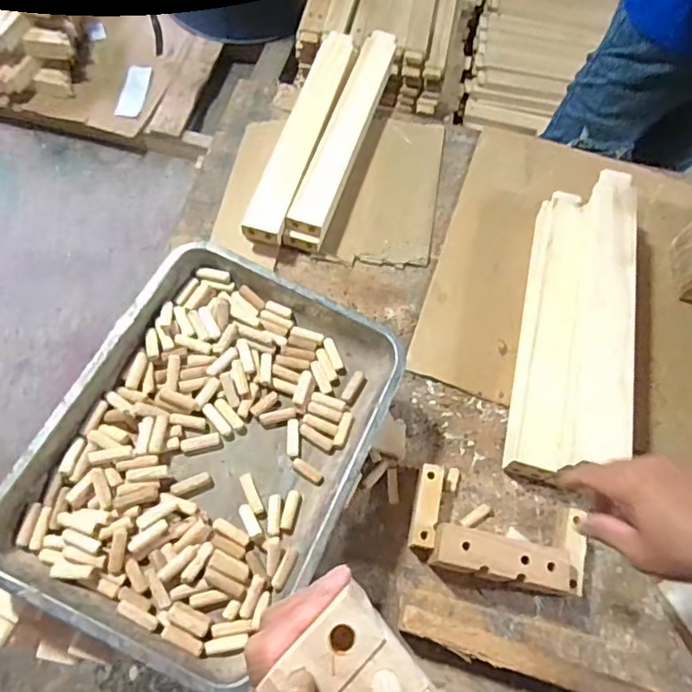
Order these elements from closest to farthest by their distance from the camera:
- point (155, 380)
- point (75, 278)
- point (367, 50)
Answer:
point (155, 380) < point (367, 50) < point (75, 278)

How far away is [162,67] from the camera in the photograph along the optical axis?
1.756 m

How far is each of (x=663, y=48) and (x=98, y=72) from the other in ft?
5.385

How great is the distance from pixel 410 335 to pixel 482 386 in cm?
11.9

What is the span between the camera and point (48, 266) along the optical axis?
5.175 ft

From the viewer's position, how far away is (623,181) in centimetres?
76.7

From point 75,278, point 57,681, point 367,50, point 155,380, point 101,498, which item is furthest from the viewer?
point 75,278

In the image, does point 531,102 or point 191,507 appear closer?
point 191,507

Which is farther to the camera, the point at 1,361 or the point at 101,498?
the point at 1,361

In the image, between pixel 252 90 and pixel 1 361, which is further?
pixel 1 361

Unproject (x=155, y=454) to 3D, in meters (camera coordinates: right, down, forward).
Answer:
(-0.194, 0.110, 0.567)

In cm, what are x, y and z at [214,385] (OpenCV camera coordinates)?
(-14.4, 4.3, 60.9)

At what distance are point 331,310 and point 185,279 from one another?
0.173 meters

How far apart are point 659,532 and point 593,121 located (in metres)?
0.808

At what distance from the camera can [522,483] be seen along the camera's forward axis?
0.699 metres

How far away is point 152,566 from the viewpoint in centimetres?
53.6

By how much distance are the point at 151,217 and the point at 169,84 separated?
0.433 meters

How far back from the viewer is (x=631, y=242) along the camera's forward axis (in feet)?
2.364

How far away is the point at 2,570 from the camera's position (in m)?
0.499

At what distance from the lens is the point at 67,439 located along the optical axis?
0.551m

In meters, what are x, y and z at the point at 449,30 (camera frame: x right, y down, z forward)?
(0.273, -0.831, 1.474)

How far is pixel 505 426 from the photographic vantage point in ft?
2.377

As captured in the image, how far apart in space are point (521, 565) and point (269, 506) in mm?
275
